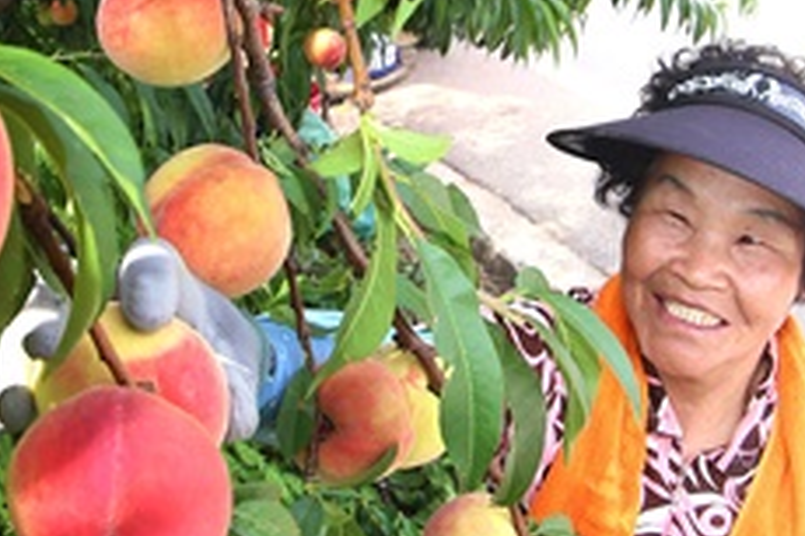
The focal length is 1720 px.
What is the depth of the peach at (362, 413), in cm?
100.2
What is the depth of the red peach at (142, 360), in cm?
77.6
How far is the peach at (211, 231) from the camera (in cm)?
88.8
